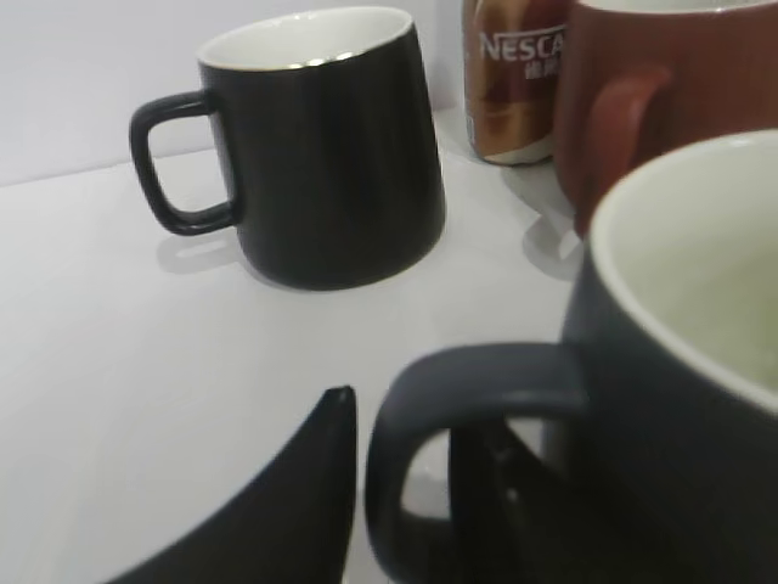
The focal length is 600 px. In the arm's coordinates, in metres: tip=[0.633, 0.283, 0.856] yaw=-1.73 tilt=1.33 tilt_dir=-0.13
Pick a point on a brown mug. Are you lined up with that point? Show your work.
Brown mug: pixel (663, 76)
Going straight down, the gripper lands at: (416, 545)
Error right in the picture ≈ 0.087 m
Error up in the picture ≈ 0.113 m
Picture right, in the arm's axes = (cos(yaw), sin(yaw)) = (cos(-1.73), sin(-1.73)) = (-0.159, -0.987)
Picture up, in the arm's axes = (-sin(yaw), cos(yaw)) = (0.987, -0.159)
Move = error right · picture right + error up · picture up = 0.087 · (-0.159, -0.987) + 0.113 · (0.987, -0.159) = (0.098, -0.104) m
Goal = tip + move = (0.633, 0.283) + (0.098, -0.104) = (0.731, 0.179) m
Length of the move = √(0.098² + (-0.104)²) = 0.143 m
Lined up (within 0.02 m)? 0.143 ≥ 0.02, so no
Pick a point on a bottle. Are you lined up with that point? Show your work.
Bottle: pixel (514, 37)
Going straight down, the gripper lands at: (416, 545)
Error right in the picture ≈ 0.055 m
Error up in the picture ≈ 0.200 m
Picture right, in the arm's axes = (cos(yaw), sin(yaw)) = (cos(-1.73), sin(-1.73)) = (-0.159, -0.987)
Picture up, in the arm's axes = (-sin(yaw), cos(yaw)) = (0.987, -0.159)
Move = error right · picture right + error up · picture up = 0.055 · (-0.159, -0.987) + 0.200 · (0.987, -0.159) = (0.189, -0.086) m
Goal = tip + move = (0.633, 0.283) + (0.189, -0.086) = (0.822, 0.197) m
Length of the move = √(0.189² + (-0.086)²) = 0.208 m
Lined up (within 0.02 m)? 0.208 ≥ 0.02, so no
